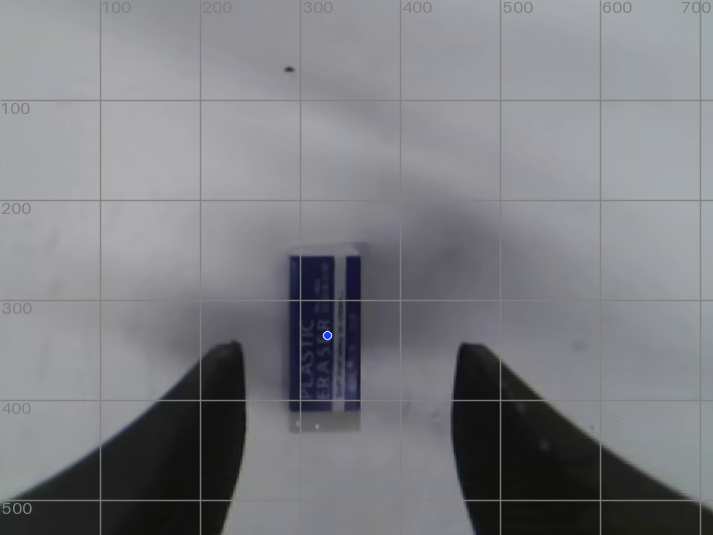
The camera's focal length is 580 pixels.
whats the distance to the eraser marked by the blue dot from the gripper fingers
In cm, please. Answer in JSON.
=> {"answer_cm": 3.6}
